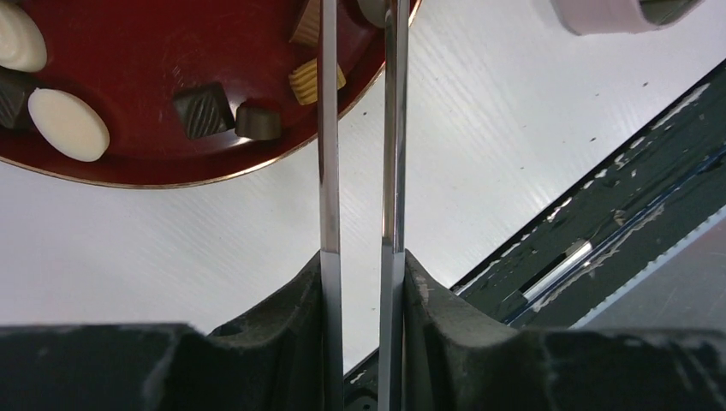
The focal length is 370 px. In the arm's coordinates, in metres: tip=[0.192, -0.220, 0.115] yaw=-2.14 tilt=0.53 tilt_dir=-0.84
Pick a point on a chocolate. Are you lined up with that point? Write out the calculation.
Chocolate: at (200, 103)
Going straight down, the gripper lands at: (340, 177)
Gap right in the image ≈ -0.076 m
Gap up in the image ≈ 0.051 m
Image right, in the arm's axes = (cos(yaw), sin(yaw)) = (cos(-2.14), sin(-2.14)) = (-0.539, -0.842)
Image up, in the arm's axes = (-sin(yaw), cos(yaw)) = (0.842, -0.539)
Move = gap right × image right + gap up × image up = -0.076 × (-0.539, -0.842) + 0.051 × (0.842, -0.539) = (0.084, 0.037) m
Goal = tip + move = (0.192, -0.220) + (0.084, 0.037) = (0.276, -0.183) m
Length of the move = √(0.084² + 0.037²) = 0.092 m
Lined up (within 0.02 m)? 0.092 ≥ 0.02, so no
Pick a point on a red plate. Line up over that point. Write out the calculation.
Red plate: at (137, 50)
Going straight down, the gripper lands at: (340, 177)
Gap right in the image ≈ -0.107 m
Gap up in the image ≈ 0.079 m
Image right, in the arm's axes = (cos(yaw), sin(yaw)) = (cos(-2.14), sin(-2.14)) = (-0.539, -0.842)
Image up, in the arm's axes = (-sin(yaw), cos(yaw)) = (0.842, -0.539)
Move = gap right × image right + gap up × image up = -0.107 × (-0.539, -0.842) + 0.079 × (0.842, -0.539) = (0.124, 0.048) m
Goal = tip + move = (0.192, -0.220) + (0.124, 0.048) = (0.316, -0.172) m
Length of the move = √(0.124² + 0.048²) = 0.133 m
Lined up before moving (within 0.02 m)? 0.133 ≥ 0.02, so no
